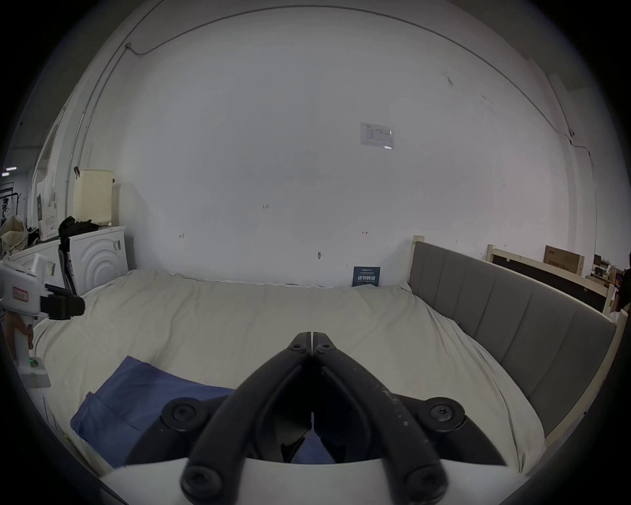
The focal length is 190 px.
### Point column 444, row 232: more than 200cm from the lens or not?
no

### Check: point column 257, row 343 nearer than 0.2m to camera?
no

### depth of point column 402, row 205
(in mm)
About 1087mm.

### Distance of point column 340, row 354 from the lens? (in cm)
The camera is 8.1cm from point column 340, row 354.

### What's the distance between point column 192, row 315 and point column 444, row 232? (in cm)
~155.1cm

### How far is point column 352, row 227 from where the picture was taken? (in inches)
I'd estimate 43.8in.

